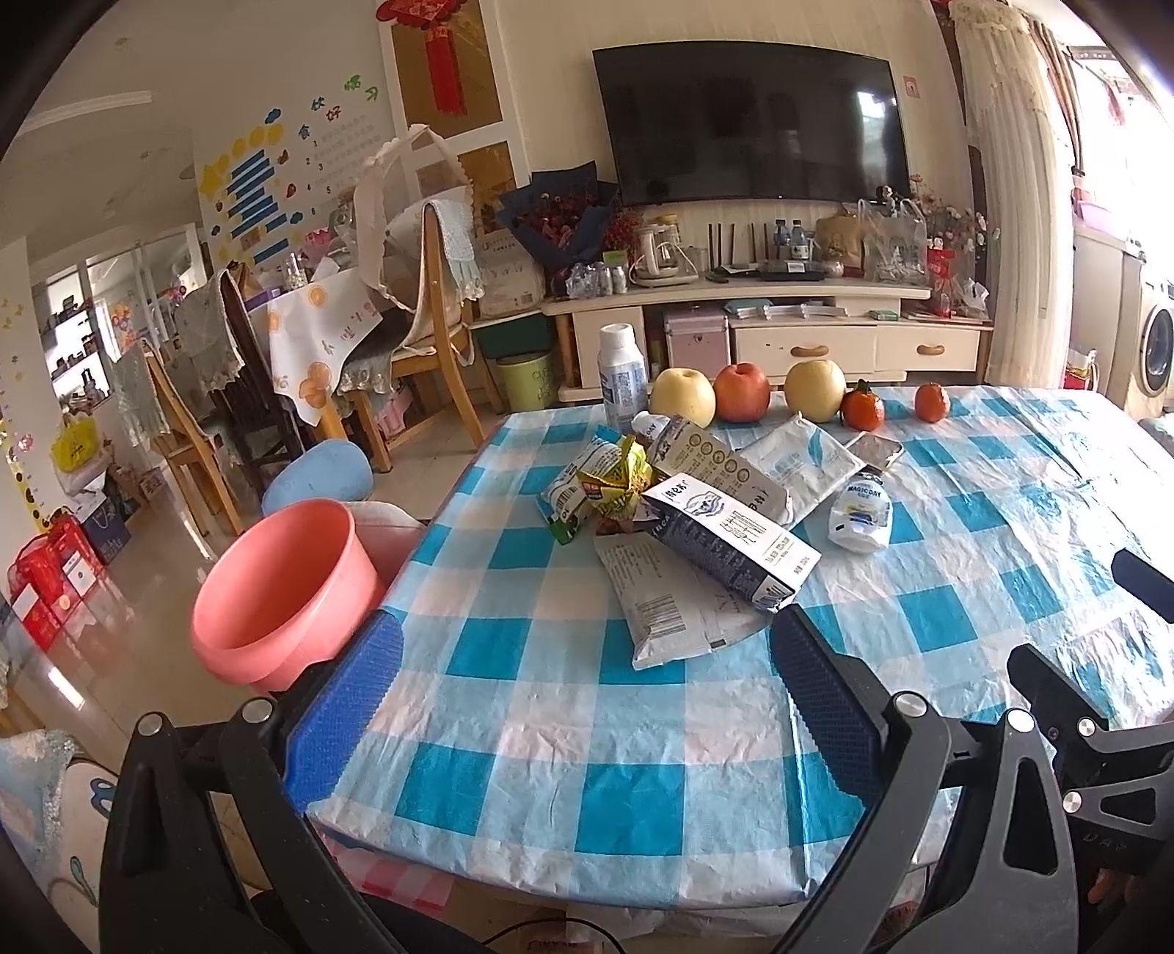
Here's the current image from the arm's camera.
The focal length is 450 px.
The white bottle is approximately 5.5 centimeters in width.
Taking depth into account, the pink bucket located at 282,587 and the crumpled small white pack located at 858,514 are 60.9 centimeters apart.
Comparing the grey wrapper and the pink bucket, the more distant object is the pink bucket.
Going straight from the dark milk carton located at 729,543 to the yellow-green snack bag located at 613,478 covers 11.7 centimeters.
